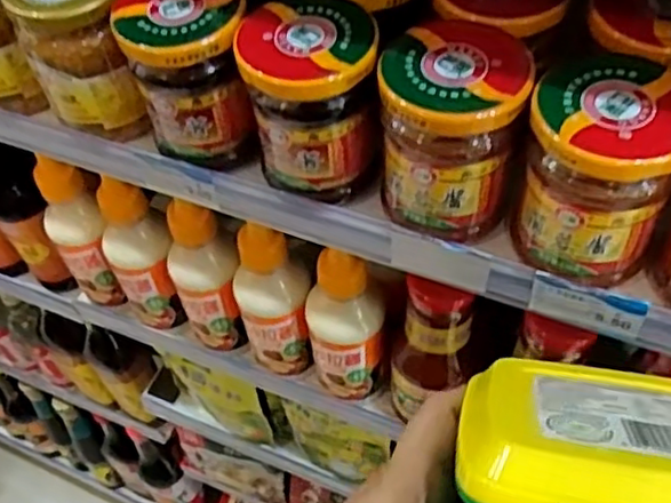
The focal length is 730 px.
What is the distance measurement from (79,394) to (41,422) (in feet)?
0.736

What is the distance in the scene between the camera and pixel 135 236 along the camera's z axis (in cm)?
51.9

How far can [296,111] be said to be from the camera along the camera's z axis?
1.127 feet

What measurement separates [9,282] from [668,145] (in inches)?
24.36

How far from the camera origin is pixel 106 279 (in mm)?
584

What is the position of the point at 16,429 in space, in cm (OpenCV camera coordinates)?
(-51.7, 28.8, 117.7)

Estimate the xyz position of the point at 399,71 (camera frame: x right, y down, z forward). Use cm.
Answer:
(2.7, -7.6, 30.9)

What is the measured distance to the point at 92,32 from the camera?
0.374 metres

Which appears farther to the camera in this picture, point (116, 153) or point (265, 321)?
point (265, 321)

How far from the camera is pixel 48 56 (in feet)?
1.224

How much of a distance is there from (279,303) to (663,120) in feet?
0.928

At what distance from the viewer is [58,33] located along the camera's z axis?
37.2 cm

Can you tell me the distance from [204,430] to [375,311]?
395mm

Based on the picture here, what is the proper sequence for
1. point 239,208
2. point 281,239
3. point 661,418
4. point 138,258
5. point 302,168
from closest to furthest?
1. point 661,418
2. point 302,168
3. point 239,208
4. point 281,239
5. point 138,258

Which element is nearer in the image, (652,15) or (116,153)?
(652,15)

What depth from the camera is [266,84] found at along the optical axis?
32.4 centimetres

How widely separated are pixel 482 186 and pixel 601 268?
64 mm

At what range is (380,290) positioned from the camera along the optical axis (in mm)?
490

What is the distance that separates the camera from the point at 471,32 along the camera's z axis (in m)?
0.327

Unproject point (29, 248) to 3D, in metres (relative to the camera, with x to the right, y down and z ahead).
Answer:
(-0.265, -0.002, 0.627)

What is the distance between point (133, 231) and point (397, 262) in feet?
0.742

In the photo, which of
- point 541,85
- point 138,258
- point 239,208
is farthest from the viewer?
point 138,258

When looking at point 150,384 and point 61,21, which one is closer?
point 61,21
